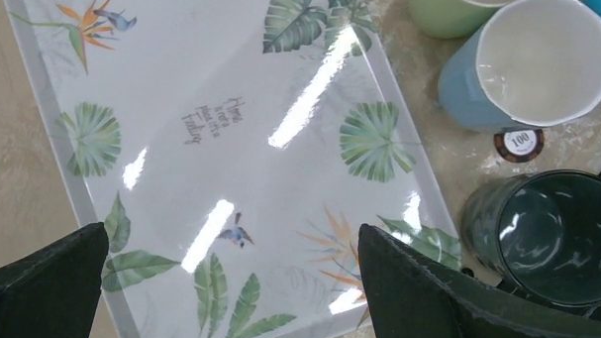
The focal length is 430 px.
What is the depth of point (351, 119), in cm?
37.4
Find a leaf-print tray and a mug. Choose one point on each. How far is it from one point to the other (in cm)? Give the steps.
Leaf-print tray: at (226, 116), depth ≈ 38.5 cm
Mug: at (527, 76), depth ≈ 28.0 cm
Gap in the image plane ≈ 20.7 cm
Depth gap = 38.5 - 28.0 = 10.5 cm
Straight-line distance = sqrt(gap in the image plane^2 + depth gap^2) = sqrt(20.7^2 + 10.5^2) = 23.2 cm
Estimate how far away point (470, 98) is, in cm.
28.6
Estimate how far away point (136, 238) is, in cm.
39.2
